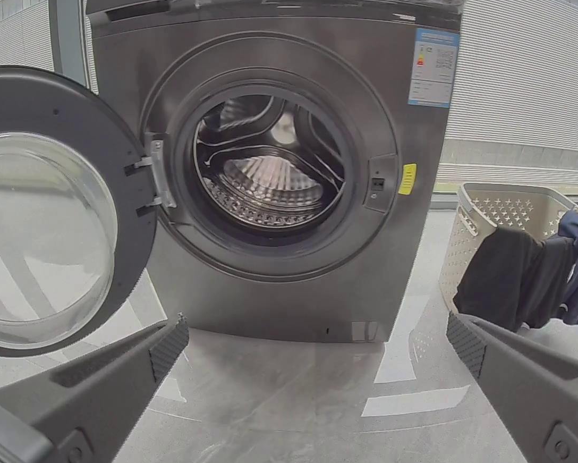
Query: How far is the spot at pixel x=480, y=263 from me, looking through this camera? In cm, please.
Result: ~55.0 centimetres
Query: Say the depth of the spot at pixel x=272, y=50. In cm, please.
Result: ~32.8 centimetres
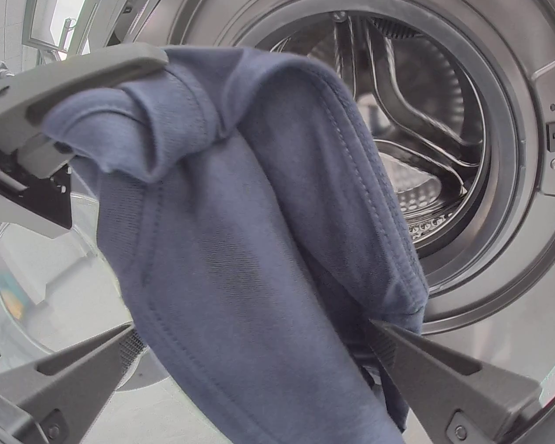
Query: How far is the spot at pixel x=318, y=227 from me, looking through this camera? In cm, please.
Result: ~8.9 centimetres
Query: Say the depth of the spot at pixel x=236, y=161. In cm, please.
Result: ~7.9 centimetres
